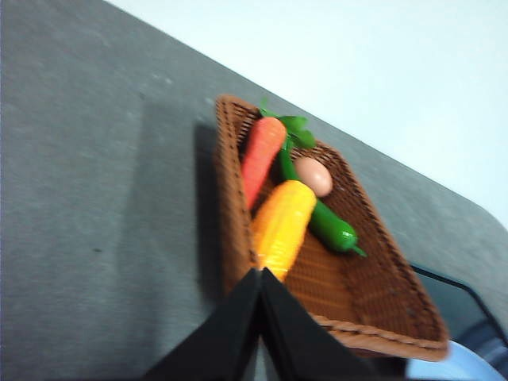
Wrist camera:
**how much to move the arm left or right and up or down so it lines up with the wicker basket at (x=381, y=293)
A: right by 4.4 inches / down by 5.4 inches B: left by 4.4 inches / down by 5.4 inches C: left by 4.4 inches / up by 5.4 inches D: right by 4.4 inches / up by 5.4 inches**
A: right by 4.4 inches / down by 5.4 inches

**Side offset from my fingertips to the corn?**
right by 0.7 inches

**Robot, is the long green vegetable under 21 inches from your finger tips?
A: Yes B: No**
A: Yes

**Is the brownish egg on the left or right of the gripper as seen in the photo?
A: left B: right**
B: right

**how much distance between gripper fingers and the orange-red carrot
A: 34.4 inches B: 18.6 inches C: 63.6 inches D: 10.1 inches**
D: 10.1 inches

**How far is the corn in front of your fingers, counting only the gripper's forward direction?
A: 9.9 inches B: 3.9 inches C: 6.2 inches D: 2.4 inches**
C: 6.2 inches

